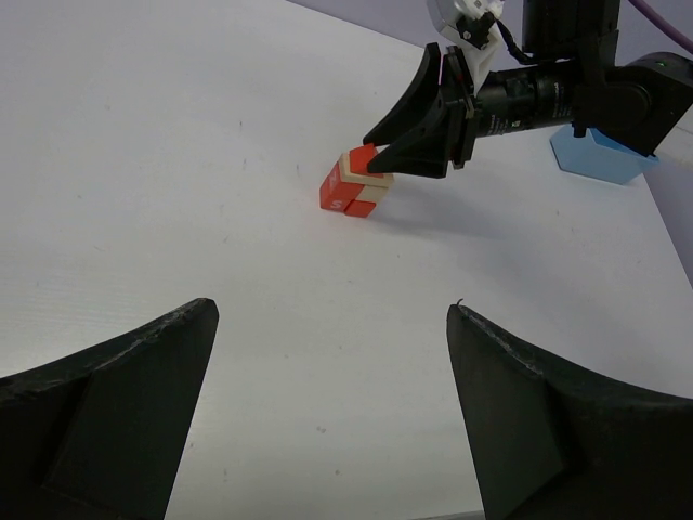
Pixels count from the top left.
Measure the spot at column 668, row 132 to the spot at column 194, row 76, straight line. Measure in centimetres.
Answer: 49.0 cm.
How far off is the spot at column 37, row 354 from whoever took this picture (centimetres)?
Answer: 33.8 cm.
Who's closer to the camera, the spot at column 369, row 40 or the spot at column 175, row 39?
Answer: The spot at column 175, row 39.
